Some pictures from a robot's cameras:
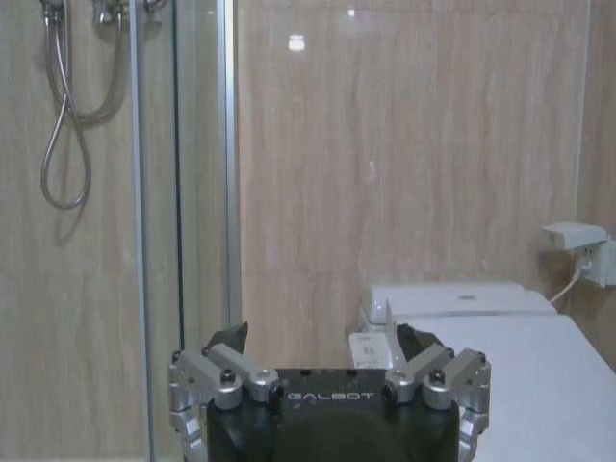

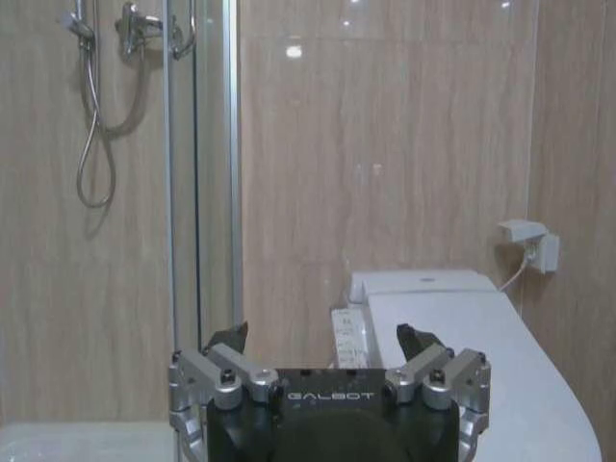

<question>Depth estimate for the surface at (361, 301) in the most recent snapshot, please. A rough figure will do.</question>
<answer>~910 mm</answer>
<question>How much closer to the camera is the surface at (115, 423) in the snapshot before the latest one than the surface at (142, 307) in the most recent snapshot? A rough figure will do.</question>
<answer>157 mm</answer>
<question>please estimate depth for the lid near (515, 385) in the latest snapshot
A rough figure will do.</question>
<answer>~609 mm</answer>
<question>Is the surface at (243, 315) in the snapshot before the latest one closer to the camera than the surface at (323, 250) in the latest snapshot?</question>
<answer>Yes</answer>
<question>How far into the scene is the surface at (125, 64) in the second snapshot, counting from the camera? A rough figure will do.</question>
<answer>~1041 mm</answer>
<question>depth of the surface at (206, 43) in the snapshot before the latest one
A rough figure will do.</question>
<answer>~861 mm</answer>
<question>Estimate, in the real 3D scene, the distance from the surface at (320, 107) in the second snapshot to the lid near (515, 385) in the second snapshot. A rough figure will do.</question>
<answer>~820 mm</answer>
